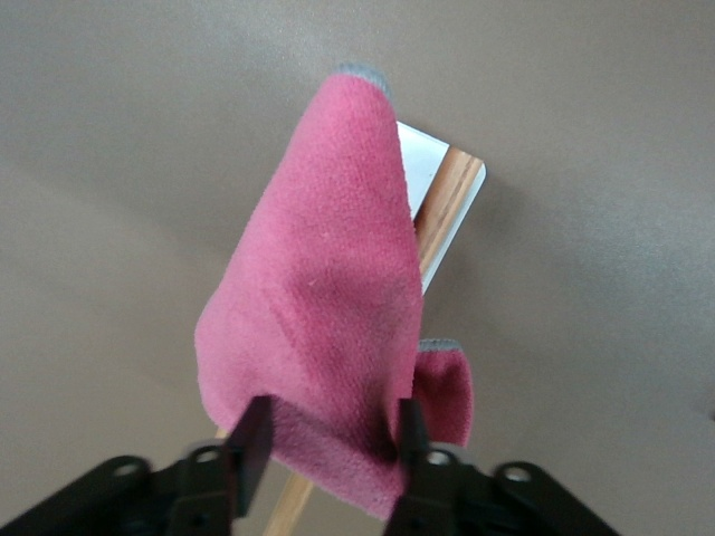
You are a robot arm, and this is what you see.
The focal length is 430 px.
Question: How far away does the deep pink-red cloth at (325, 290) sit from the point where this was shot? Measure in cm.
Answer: The deep pink-red cloth at (325, 290) sits 14.3 cm from the camera.

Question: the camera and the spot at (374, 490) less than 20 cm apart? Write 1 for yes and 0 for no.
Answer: 1

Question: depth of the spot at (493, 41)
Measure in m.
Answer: The spot at (493, 41) sits 0.241 m from the camera.

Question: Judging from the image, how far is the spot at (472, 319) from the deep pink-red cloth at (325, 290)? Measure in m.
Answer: The deep pink-red cloth at (325, 290) lies at a distance from the spot at (472, 319) of about 0.178 m.

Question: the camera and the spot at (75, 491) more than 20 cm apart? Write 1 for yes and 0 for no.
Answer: 0

